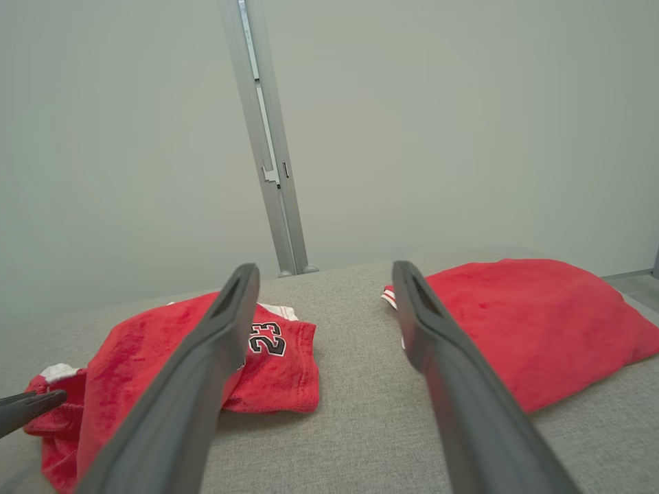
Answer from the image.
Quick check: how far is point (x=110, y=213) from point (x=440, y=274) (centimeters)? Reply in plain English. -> Approximately 75.3 centimetres.
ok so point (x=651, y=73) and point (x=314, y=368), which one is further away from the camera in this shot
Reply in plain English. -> My answer is point (x=651, y=73).
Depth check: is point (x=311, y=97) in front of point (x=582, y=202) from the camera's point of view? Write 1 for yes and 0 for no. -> 1
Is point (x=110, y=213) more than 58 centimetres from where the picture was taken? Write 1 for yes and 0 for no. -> 1
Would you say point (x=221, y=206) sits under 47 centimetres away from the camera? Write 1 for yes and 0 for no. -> 0
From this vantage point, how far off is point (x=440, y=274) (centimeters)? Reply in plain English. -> The camera is 40.1 centimetres from point (x=440, y=274).
